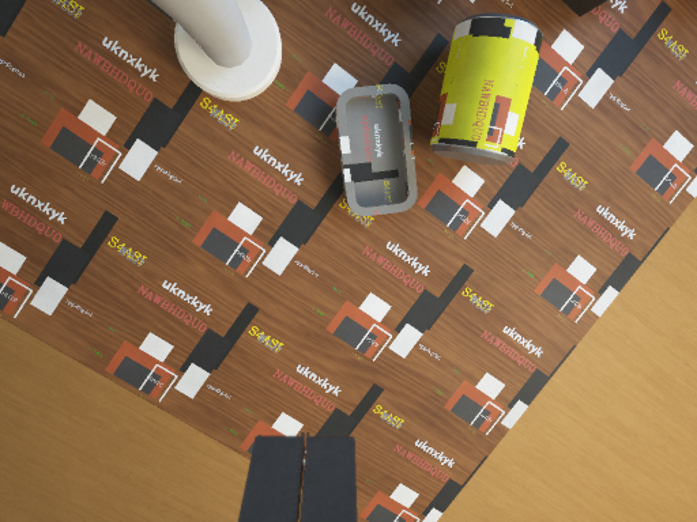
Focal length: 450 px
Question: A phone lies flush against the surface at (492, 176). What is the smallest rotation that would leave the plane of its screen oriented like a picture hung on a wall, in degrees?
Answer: 90

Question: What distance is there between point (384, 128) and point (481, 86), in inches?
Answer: 4

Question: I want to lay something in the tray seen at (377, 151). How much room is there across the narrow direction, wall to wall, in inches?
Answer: 2

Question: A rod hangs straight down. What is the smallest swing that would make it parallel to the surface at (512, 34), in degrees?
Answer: 88

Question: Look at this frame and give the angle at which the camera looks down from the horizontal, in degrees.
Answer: 79

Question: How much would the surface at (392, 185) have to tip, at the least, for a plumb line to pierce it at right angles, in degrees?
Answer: 0

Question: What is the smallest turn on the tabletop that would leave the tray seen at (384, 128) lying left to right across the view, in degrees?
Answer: 83

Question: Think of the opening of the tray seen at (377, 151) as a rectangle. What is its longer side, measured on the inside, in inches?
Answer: 4

